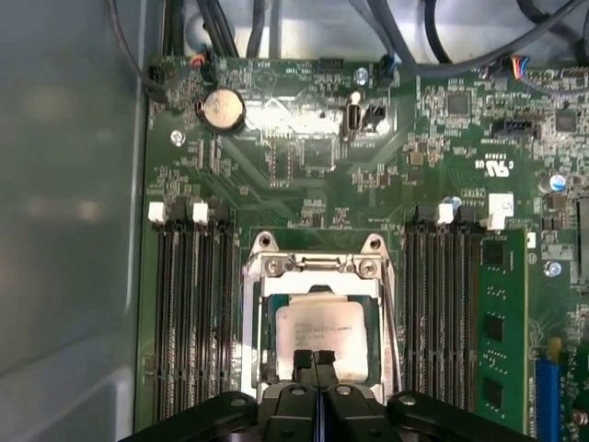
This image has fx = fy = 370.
**Depth estimate for the silvery cpu at (322, 334), please. Give it in centimeters.**
17.5

**If I'm looking through this camera, how far away is the green module at (502, 322) (centimeters)?**
16.2

**How far into the scene is the cpu cover at (317, 269), counting from the camera (centimeters)?**
18.0

**Please estimate how far the silvery cpu at (322, 334) lies from the green module at (502, 322). Give it in centimeters.**
8.1

**How far is the spot at (493, 399) from me, looking through this camera (centimeters)?**
16.5

